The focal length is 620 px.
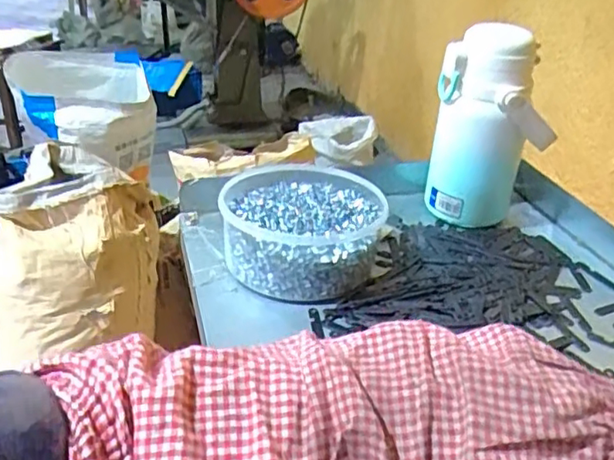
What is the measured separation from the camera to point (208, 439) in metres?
0.248

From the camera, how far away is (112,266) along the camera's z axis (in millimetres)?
1196

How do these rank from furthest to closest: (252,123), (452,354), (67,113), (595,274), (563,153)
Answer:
(252,123) → (563,153) → (67,113) → (595,274) → (452,354)

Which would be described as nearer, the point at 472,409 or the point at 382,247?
the point at 472,409

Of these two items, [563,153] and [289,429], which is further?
[563,153]

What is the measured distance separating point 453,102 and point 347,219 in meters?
0.172

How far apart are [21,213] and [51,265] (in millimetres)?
114

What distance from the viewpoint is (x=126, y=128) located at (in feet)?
4.928

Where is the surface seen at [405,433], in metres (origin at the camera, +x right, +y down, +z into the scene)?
(0.042, 0.086, 0.261)

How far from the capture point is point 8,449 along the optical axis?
213mm

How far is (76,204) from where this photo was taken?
46.39 inches

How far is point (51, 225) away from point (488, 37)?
88.8 centimetres

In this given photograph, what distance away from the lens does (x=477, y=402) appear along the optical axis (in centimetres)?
26.1

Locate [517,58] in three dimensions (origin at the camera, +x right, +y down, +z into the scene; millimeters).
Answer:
(201, -165, 593)

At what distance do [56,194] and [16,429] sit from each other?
103.1cm

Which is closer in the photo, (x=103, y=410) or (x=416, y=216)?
(x=103, y=410)

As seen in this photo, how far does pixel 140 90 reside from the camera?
1.643 meters

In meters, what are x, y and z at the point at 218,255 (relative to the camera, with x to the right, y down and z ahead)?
(-0.083, 0.024, 0.581)

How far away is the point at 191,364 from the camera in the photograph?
0.871ft

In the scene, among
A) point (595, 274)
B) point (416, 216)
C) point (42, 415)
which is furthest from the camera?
point (416, 216)

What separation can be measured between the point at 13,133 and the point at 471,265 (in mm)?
2196

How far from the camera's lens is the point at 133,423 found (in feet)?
0.788

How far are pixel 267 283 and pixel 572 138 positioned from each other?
58.03 inches
